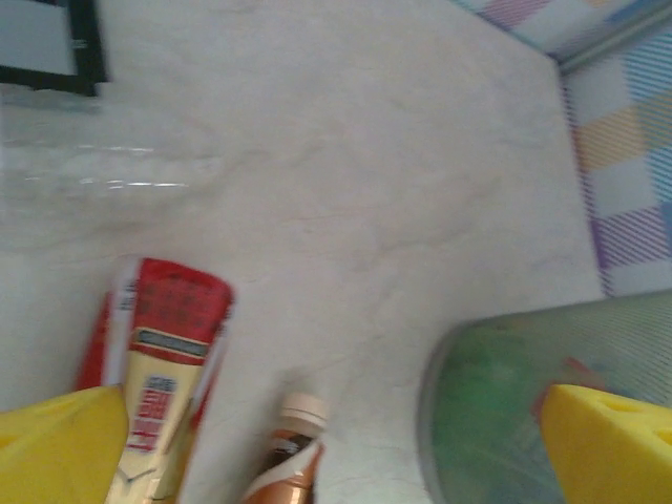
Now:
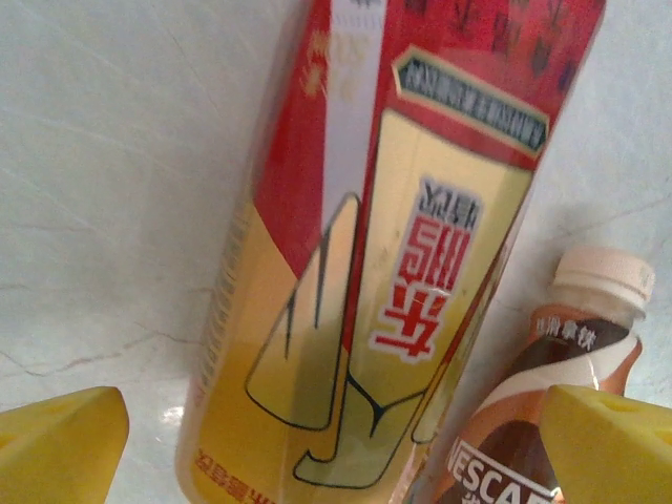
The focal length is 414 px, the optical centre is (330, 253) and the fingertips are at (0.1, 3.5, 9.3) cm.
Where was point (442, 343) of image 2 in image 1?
[162, 445]
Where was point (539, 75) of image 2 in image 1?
[198, 328]
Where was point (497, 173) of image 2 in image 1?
[183, 367]
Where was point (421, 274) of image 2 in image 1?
[150, 414]
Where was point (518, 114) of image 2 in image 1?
[190, 344]
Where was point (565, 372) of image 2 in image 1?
[279, 469]
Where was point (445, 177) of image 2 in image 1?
[158, 372]
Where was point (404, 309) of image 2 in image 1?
[141, 430]
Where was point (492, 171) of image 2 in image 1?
[181, 367]
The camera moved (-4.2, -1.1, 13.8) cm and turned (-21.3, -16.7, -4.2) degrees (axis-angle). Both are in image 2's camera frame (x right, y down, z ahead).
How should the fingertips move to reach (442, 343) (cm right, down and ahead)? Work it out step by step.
Match in image 1: (162, 445)
Lens distortion: small
Corrected for the turn = (162, 445) rotated by (21.3, 16.7, 4.2) degrees = (294, 265)
Disparity in x = 294 - 442 = -148 px
Pixels from centre = 294 - 330 = -36 px
Depth = (focal length * move right - pixels from centre * move ahead) / disparity = (414 * (-4.2) - (-36) * 13.8) / (-148) = (-1738.8 - (-496.8)) / (-148) = -1242 / (-148) = 8.4 cm
Right of the camera = (x - centre x) * depth / focal length = (442 - 330) * 8.4 / 414 = 2.3 cm
Down from the camera = (y - centre y) * depth / focal length = (343 - 253) * 8.4 / 414 = 1.8 cm
Offset = (right, down, depth) - fingertips = (2.3, 1.8, 8.4) - (0.1, 3.5, 9.3) = (2.2, -1.7, -0.9) cm
Between the fingers? no
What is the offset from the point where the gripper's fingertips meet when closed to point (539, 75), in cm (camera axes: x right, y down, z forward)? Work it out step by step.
Match in image 1: (198, 328)
Lens distortion: small
Corrected for the turn = (198, 328) rotated by (21.3, 16.7, 4.2) degrees = (324, 166)
Disparity in x = 324 - 539 = -215 px
Pixels from centre = 324 - 330 = -6 px
Depth = (focal length * move right - pixels from centre * move ahead) / disparity = (414 * (-4.2) - (-6) * 13.8) / (-215) = (-1738.8 - (-82.8)) / (-215) = -1656 / (-215) = 7.7 cm
Right of the camera = (x - centre x) * depth / focal length = (539 - 330) * 7.7 / 414 = 3.9 cm
Down from the camera = (y - centre y) * depth / focal length = (75 - 253) * 7.7 / 414 = -3.3 cm
Offset = (right, down, depth) - fingertips = (3.9, -3.3, 7.7) - (0.1, 3.5, 9.3) = (3.8, -6.8, -1.6) cm
Between the fingers? no
